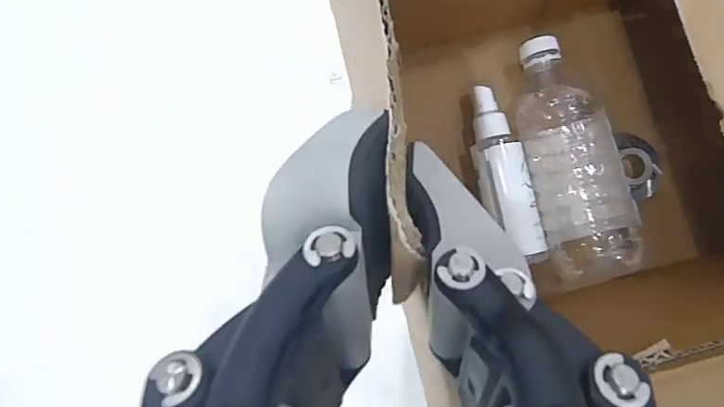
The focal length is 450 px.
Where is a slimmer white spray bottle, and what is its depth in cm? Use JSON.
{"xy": [507, 178], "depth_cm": 33.0}
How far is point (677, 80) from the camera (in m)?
0.372
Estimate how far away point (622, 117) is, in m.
0.373
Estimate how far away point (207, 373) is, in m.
0.074
